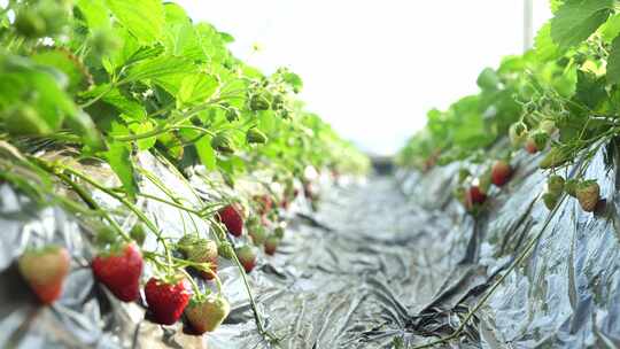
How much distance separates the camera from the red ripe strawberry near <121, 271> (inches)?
around 27.1 inches
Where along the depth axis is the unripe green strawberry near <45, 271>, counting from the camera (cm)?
around 62.0 centimeters
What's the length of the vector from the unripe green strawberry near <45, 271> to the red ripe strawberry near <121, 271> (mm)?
around 77 millimeters
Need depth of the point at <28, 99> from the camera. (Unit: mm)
around 606 millimeters
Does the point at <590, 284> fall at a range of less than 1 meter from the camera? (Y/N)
Y
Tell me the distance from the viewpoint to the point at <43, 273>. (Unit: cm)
around 62.0 centimeters
